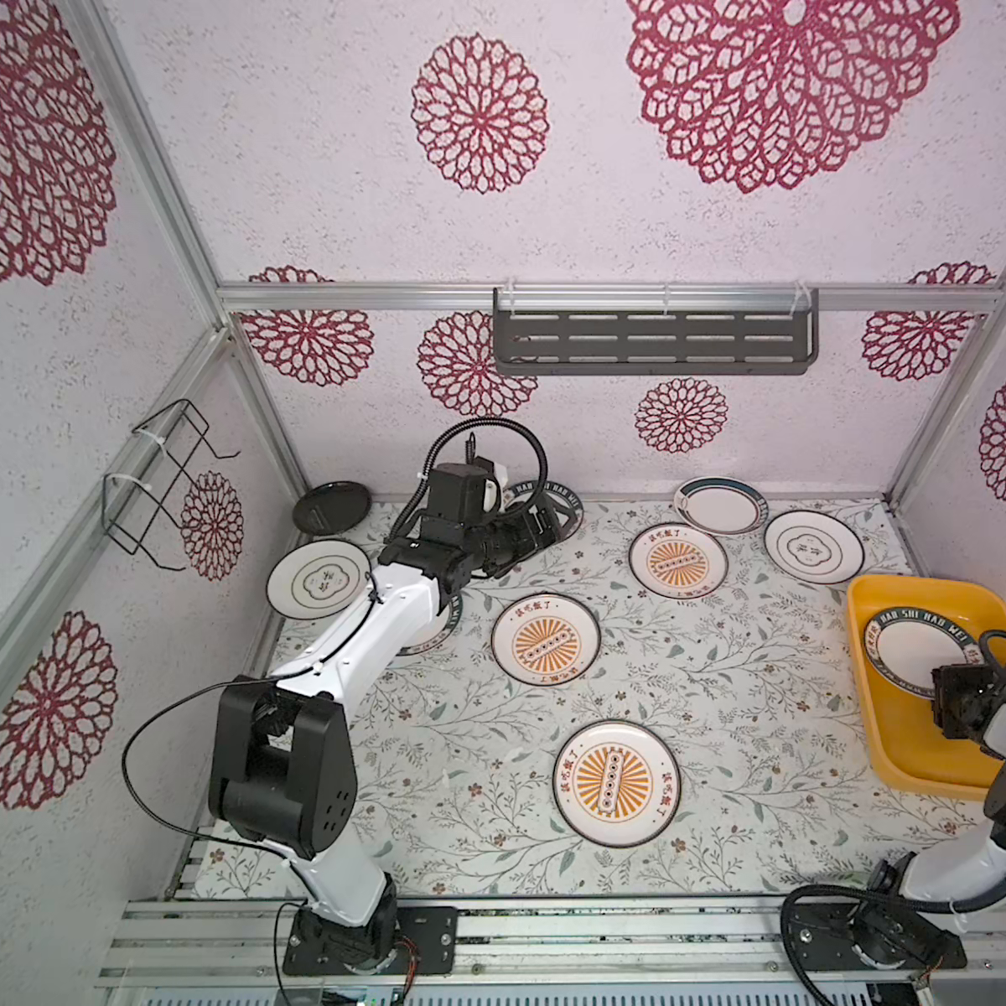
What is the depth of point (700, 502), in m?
1.24
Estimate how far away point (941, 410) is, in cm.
111.0
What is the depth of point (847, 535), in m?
1.18
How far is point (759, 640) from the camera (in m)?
1.04
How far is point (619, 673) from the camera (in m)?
1.00
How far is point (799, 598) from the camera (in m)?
1.09
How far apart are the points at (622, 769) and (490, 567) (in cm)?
36.1
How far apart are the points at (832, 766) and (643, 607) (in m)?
0.38
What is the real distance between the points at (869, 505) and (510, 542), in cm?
82.1
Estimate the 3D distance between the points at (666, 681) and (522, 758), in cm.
25.3
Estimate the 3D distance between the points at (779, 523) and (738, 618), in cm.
23.7
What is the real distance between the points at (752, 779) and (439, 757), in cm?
45.0
